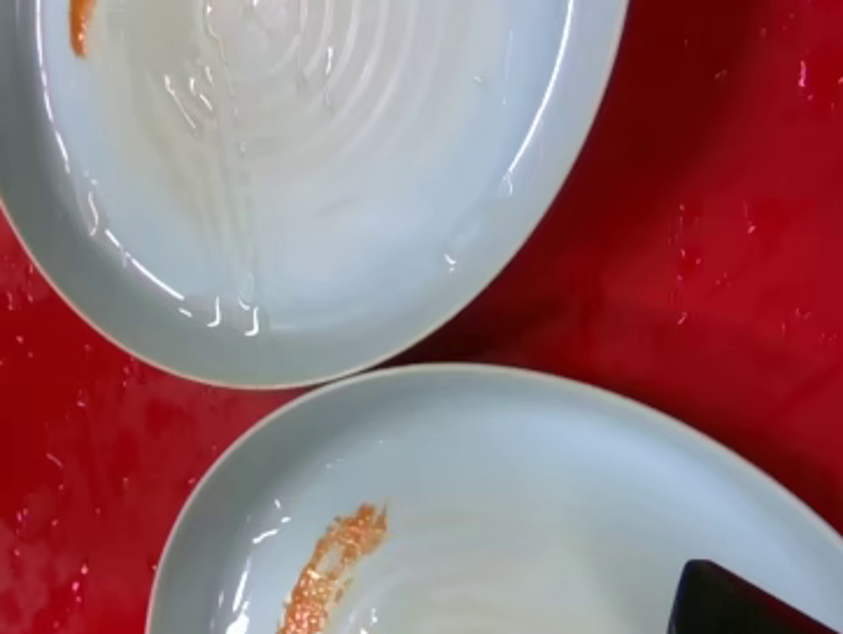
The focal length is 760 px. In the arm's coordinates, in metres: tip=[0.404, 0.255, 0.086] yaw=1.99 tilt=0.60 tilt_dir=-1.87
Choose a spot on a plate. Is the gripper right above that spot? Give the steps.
Plate: pixel (513, 502)
Spot straight below the gripper: (500, 455)
Error right in the image ≈ 0.002 m
Error up in the image ≈ -0.011 m
Image right, in the arm's axes = (cos(yaw), sin(yaw)) = (cos(1.99), sin(1.99)) = (-0.407, 0.913)
Image up, in the arm's axes = (-sin(yaw), cos(yaw)) = (-0.913, -0.407)
Move = error right · image right + error up · image up = 0.002 · (-0.407, 0.913) + (-0.011) · (-0.913, -0.407) = (0.009, 0.006) m
Target = tip + move = (0.404, 0.255) + (0.009, 0.006) = (0.413, 0.261) m
Length of the move = √(0.009² + 0.006²) = 0.011 m
Lined up (within 0.02 m)? 0.011 < 0.02, so yes
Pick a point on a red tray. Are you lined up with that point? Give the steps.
Red tray: pixel (792, 271)
Spot straight below the gripper: (500, 455)
Error right in the image ≈ 0.056 m
Error up in the image ≈ 0.042 m
Image right, in the arm's axes = (cos(yaw), sin(yaw)) = (cos(1.99), sin(1.99)) = (-0.407, 0.913)
Image up, in the arm's axes = (-sin(yaw), cos(yaw)) = (-0.913, -0.407)
Move = error right · image right + error up · image up = 0.056 · (-0.407, 0.913) + 0.042 · (-0.913, -0.407) = (-0.061, 0.034) m
Target = tip + move = (0.404, 0.255) + (-0.061, 0.034) = (0.343, 0.289) m
Length of the move = √((-0.061)² + 0.034²) = 0.070 m
Lined up (within 0.02 m)? 0.070 ≥ 0.02, so no
